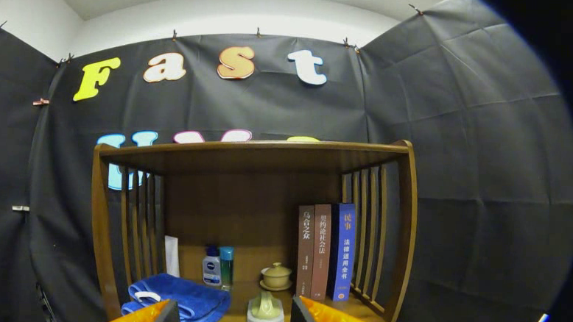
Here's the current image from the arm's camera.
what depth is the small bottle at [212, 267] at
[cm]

approximately 57.1 cm

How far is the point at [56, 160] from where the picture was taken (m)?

approximately 0.831 m

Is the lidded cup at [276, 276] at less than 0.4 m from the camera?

no

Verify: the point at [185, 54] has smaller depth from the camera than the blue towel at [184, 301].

no

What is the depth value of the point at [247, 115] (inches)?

approximately 46.3 in

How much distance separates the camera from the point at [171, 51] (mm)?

approximately 1214 mm

